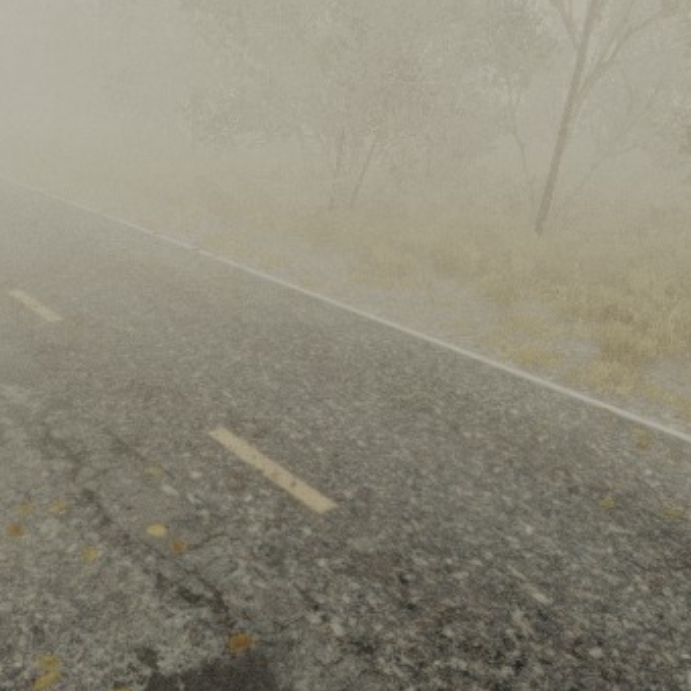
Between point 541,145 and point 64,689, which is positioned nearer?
point 64,689

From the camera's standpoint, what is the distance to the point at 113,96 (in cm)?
2435

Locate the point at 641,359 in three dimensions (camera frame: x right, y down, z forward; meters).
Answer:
(3.60, 0.24, 8.33)

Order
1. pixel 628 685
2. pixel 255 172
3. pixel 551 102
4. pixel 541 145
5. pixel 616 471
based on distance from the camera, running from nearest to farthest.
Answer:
pixel 628 685 < pixel 616 471 < pixel 255 172 < pixel 551 102 < pixel 541 145

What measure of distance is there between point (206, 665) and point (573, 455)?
375 centimetres

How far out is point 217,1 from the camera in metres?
18.0

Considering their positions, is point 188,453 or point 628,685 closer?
point 628,685

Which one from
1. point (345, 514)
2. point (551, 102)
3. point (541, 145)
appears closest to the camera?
point (345, 514)

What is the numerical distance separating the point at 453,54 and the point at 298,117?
530cm

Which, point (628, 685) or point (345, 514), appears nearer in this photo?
point (628, 685)

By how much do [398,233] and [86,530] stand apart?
10.5 meters

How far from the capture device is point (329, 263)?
12.2 m

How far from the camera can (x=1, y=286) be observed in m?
9.07

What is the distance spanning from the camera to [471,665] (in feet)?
11.1

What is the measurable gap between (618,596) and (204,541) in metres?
2.68

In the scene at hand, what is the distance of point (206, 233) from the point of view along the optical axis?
1405cm

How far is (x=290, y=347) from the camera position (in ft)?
25.1

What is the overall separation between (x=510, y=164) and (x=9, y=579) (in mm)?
24518

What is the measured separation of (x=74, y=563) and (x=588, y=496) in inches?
150

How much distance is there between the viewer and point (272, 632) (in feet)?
11.5

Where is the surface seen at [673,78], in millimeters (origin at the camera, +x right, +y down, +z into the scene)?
(10218, -8126, 22812)

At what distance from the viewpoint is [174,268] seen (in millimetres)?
10630
